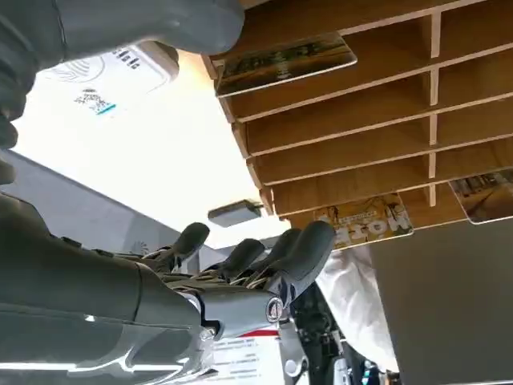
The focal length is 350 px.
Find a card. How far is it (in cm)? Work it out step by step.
Location: (263, 75)
Edges: (220, 79), (348, 47)
Size in pixels = sqrt((348 - 220)^2 + (79 - 47)^2) = 132 px
Actual size ≈ 5.3 cm
Depth = focal length * actual size / size in pixels = 350 * 5.3 / 132 = 14.1 cm
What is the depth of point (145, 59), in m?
0.21
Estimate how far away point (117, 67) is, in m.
0.21
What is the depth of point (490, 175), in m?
0.20
